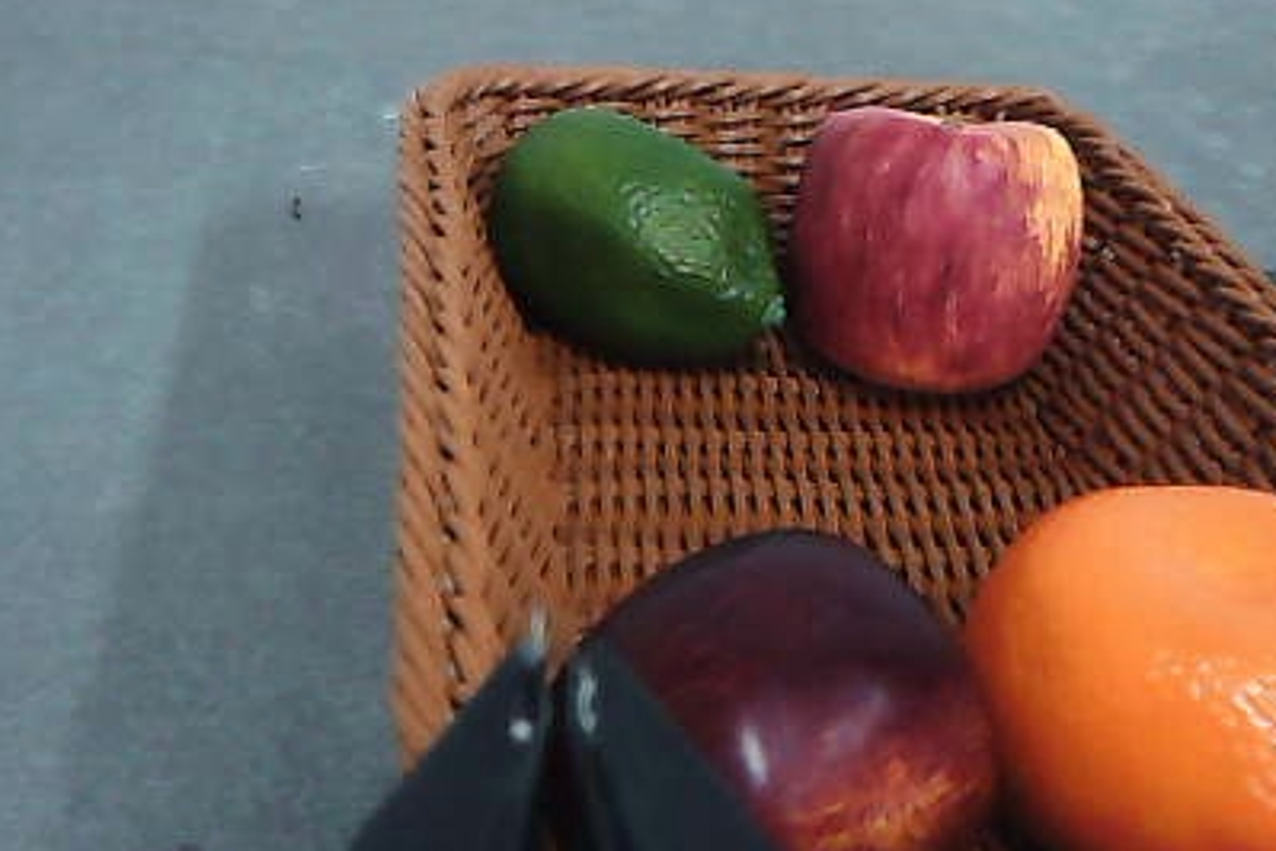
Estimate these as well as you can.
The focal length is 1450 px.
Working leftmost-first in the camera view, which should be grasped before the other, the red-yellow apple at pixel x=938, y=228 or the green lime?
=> The green lime
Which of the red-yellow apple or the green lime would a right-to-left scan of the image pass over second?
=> The green lime
